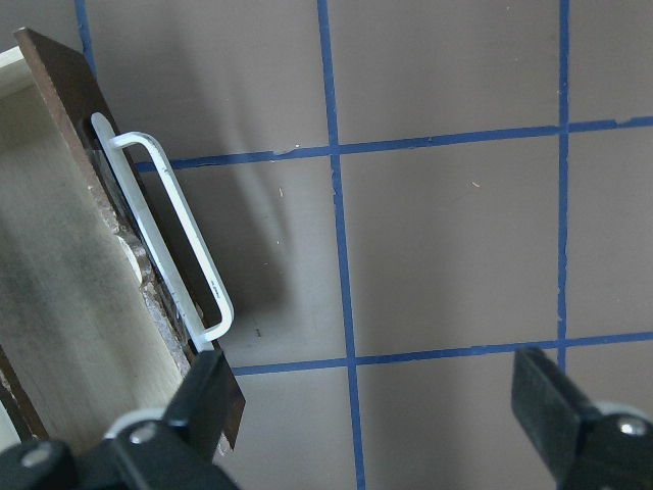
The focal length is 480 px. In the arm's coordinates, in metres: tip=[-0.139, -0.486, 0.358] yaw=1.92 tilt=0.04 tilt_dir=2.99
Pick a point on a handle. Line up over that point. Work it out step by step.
Handle: pixel (112, 143)
Spot straight below the gripper: (346, 223)
Offset right in the image ≈ -0.169 m
Offset up in the image ≈ 0.081 m
Image right, in the arm's axes = (cos(yaw), sin(yaw)) = (cos(1.92), sin(1.92)) = (-0.342, 0.940)
Image up, in the arm's axes = (-sin(yaw), cos(yaw)) = (-0.940, -0.342)
Move = offset right * image right + offset up * image up = -0.169 * (-0.342, 0.940) + 0.081 * (-0.940, -0.342) = (-0.018, -0.187) m
Target = tip + move = (-0.139, -0.486) + (-0.018, -0.187) = (-0.157, -0.673) m
Length of the move = sqrt((-0.018)^2 + (-0.187)^2) = 0.188 m
Lined up before moving (within 0.02 m)? 0.188 >= 0.02, so no
